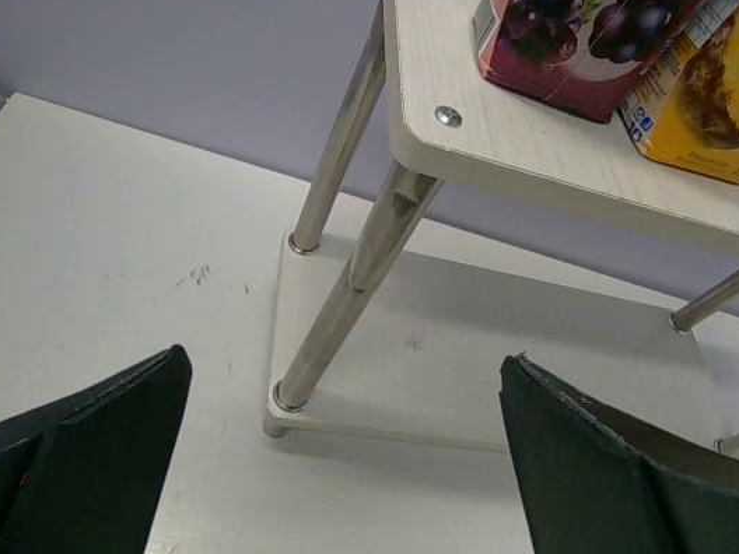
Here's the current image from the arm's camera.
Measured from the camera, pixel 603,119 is 0.262 meters away.
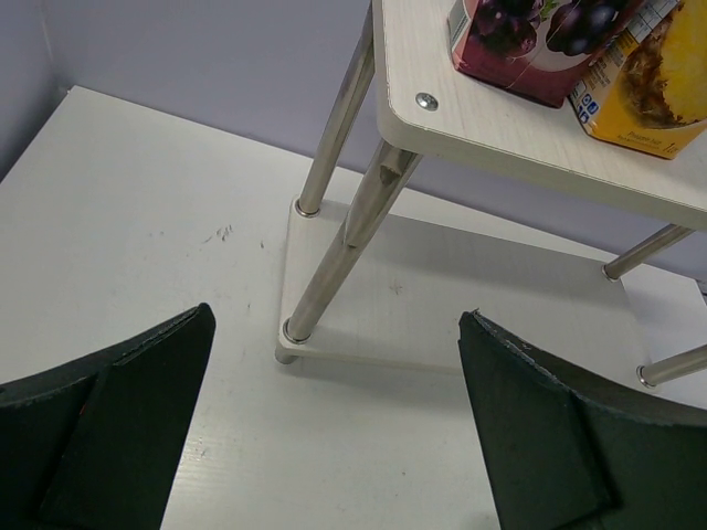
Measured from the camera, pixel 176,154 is 0.575 meters away.
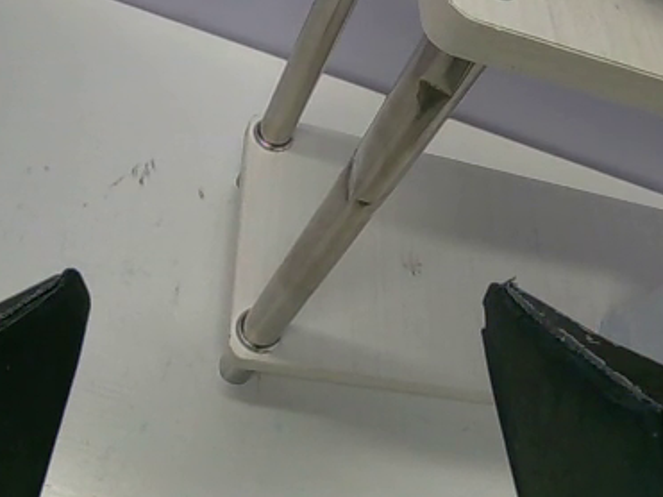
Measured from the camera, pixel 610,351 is 0.106 meters away.
